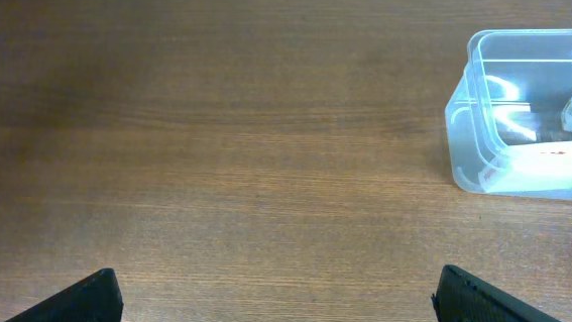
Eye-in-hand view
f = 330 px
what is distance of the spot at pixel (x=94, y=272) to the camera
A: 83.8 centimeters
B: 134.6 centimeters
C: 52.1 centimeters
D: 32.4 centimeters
D
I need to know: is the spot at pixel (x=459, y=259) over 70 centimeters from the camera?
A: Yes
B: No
B
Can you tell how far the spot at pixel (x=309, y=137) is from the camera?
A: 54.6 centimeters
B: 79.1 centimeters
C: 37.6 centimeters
C
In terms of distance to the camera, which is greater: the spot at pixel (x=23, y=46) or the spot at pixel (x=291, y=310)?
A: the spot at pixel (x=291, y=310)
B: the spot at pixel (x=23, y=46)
B
